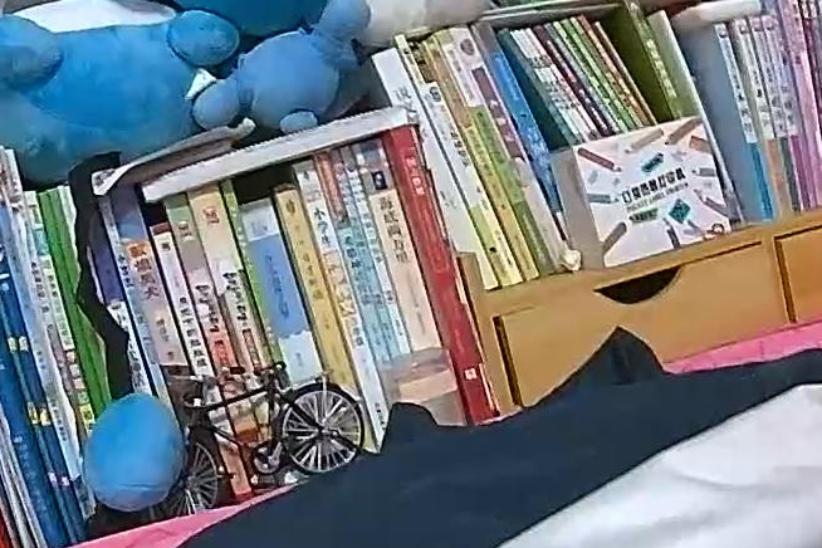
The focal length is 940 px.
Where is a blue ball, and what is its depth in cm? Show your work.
Location: (136, 436)
Edges: (106, 503), (162, 404)
Apparent span = sqrt((162 - 106)**2 + (503 - 404)**2) = 114 px
True span ~ 7.6 cm
Depth = focal length * true span / apparent span = 940 * 7.6 / 114 = 62.7 cm
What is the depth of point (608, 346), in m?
0.577
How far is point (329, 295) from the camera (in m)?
0.686
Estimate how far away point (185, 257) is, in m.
0.654
